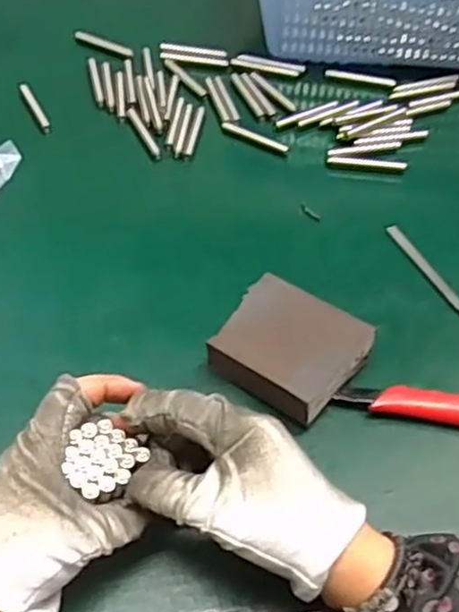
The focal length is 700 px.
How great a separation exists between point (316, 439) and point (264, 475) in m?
0.10

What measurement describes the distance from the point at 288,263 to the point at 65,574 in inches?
10.67

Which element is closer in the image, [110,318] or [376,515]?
[376,515]

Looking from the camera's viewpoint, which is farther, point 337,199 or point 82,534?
point 337,199

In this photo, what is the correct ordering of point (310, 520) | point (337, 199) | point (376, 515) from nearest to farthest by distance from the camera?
1. point (310, 520)
2. point (376, 515)
3. point (337, 199)

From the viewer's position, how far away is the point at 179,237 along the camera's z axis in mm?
513

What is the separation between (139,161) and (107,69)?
0.389 ft

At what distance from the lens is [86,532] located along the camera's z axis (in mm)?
313

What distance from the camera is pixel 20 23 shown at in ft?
2.22

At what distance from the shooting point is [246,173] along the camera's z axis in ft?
1.82

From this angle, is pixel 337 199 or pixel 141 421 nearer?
pixel 141 421

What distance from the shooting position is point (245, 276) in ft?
1.61

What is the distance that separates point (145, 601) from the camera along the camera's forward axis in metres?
0.34

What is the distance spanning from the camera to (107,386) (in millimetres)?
353

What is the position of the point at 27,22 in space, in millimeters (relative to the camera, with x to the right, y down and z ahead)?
(-184, -251, 679)

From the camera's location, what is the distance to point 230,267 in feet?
1.62

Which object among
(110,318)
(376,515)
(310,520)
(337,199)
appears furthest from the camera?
(337,199)

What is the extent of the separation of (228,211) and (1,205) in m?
0.17

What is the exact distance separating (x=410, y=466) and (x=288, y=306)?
0.396ft

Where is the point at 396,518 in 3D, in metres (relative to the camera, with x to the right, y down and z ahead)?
(0.092, 0.117, 0.375)

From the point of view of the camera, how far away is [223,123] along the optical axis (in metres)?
0.59

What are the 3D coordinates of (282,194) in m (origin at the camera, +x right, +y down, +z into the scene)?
(0.039, -0.080, 0.542)
